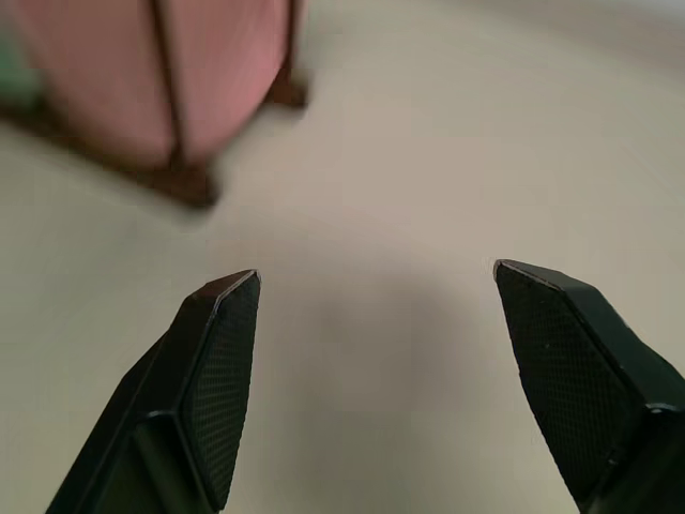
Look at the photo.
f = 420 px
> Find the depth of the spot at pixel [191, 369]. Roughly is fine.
The spot at pixel [191, 369] sits about 6 centimeters away.
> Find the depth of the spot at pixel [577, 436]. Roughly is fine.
The spot at pixel [577, 436] sits about 7 centimeters away.
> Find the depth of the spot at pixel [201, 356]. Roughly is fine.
The spot at pixel [201, 356] sits about 6 centimeters away.
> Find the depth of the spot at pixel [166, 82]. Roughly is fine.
The spot at pixel [166, 82] sits about 16 centimeters away.
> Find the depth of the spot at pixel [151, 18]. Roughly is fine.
The spot at pixel [151, 18] sits about 14 centimeters away.
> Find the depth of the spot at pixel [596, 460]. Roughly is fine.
The spot at pixel [596, 460] sits about 6 centimeters away.
